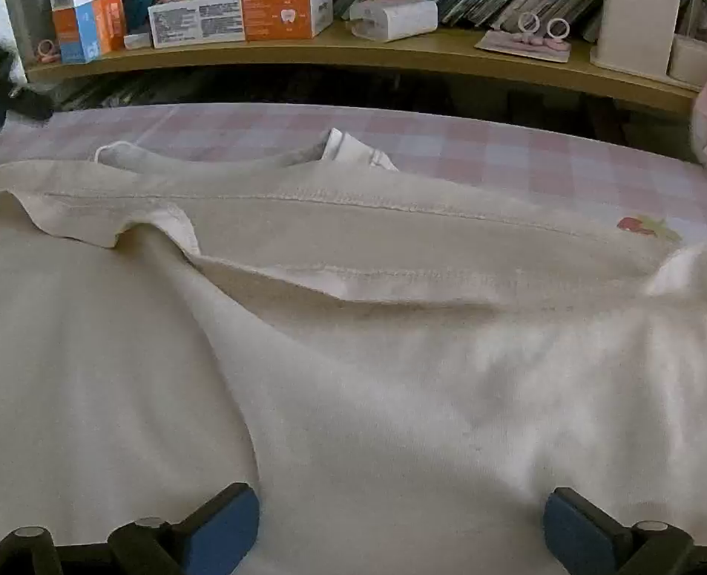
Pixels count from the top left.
* **closest between the cream cotton shirt at (380, 348) and the point at (498, 130):** cream cotton shirt at (380, 348)
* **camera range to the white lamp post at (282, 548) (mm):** not found
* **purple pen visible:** N
